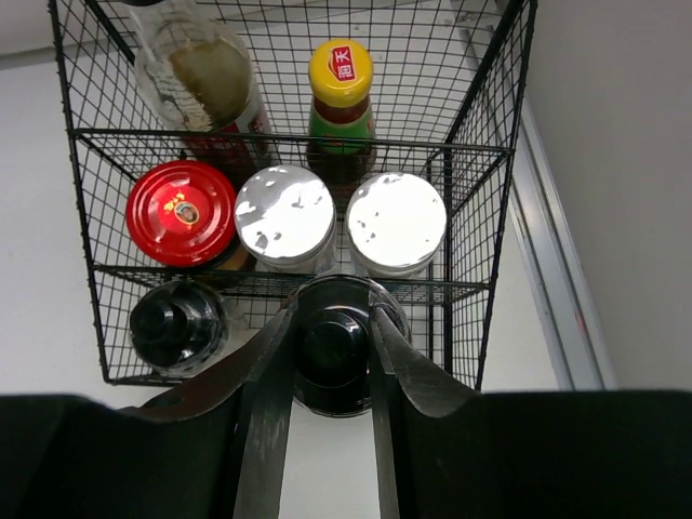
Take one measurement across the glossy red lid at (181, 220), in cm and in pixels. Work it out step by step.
Actual span ≈ 6.5 cm
Edge pixels: (181, 160), (181, 266)
Apparent span = 266 - 160 = 106 px
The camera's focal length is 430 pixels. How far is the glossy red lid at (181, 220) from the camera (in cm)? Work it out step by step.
Depth = focal length × actual span / apparent span = 430 × 6.5 / 106 = 26.4 cm
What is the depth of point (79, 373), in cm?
39.8
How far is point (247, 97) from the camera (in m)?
0.242
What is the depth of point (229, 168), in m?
0.278
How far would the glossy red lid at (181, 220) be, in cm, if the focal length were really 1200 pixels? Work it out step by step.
Depth = focal length × actual span / apparent span = 1200 × 6.5 / 106 = 73.6 cm
